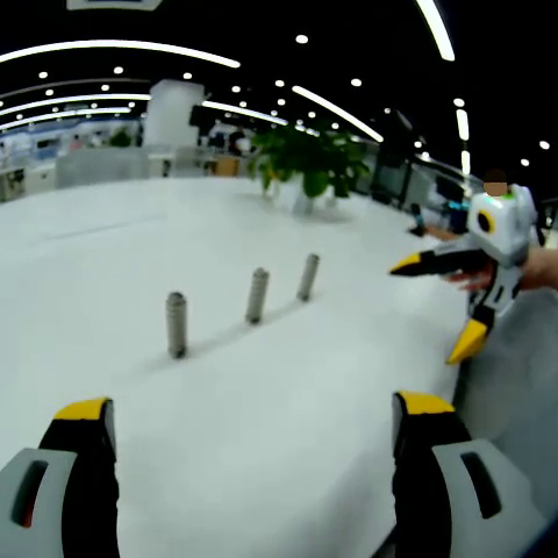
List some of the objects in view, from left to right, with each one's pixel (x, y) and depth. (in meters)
1. green potted plant: [121, 138], 2.230 m
2. gray metal cylinder: [176, 302], 0.165 m
3. gray metal cylinder: [254, 313], 0.240 m
4. gray metal cylinder: [312, 263], 0.277 m
5. green potted plant: [323, 161], 0.582 m

